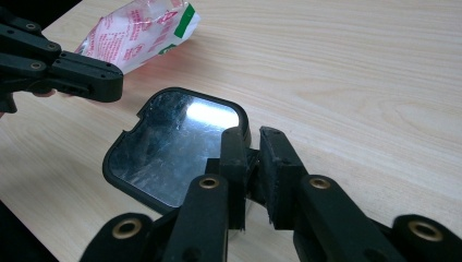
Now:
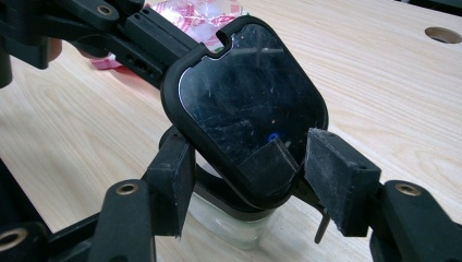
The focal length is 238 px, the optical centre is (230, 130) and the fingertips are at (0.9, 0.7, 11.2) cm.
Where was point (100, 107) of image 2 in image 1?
[77, 132]
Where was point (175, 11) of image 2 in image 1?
[123, 20]
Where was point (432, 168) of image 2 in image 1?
[395, 116]
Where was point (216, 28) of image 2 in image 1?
[161, 29]
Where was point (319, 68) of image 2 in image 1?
[277, 38]
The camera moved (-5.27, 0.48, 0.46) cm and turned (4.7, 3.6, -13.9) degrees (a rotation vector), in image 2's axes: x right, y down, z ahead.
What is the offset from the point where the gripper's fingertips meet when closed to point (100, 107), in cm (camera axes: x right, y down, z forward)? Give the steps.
Same point in image 1: (77, 132)
Lens distortion: small
Corrected for the turn = (77, 132) rotated by (-4.7, -3.6, 13.9) degrees = (57, 112)
Shift in x = 57 - 100 = -43 px
Pixels from centre = 57 - 230 = -173 px
Depth = (focal length × move right - pixels from centre × move ahead) / shift = (238 × (-5.27) - (-173) × 0.46) / (-43) = (-1254.26 - (-79.58)) / (-43) = -1174.68 / (-43) = 27.3 cm
Right of the camera ≈ -15.1 cm
Down from the camera ≈ -2.7 cm
Offset = (right, down, depth) - fingertips = (-15.1, -2.7, 27.3) - (0.9, 0.7, 11.2) = (-16.0, -3.4, 16.1) cm
Between the fingers? no
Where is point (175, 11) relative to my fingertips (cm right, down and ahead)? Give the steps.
Same point in image 1: (123, 20)
Lens distortion: small
Corrected for the turn = (123, 20) rotated by (-4.7, -3.6, 13.9) degrees = (136, 17)
Shift in x = 136 - 175 = -39 px
Pixels from centre = 136 - 230 = -94 px
Depth = (focal length × move right - pixels from centre × move ahead) / shift = (238 × (-5.27) - (-94) × 0.46) / (-39) = (-1254.26 - (-43.24)) / (-39) = -1211.02 / (-39) = 31.1 cm
Right of the camera ≈ -7.2 cm
Down from the camera ≈ -15.8 cm
Offset = (right, down, depth) - fingertips = (-7.2, -15.8, 31.1) - (0.9, 0.7, 11.2) = (-8.1, -16.5, 19.9) cm
Between the fingers? no
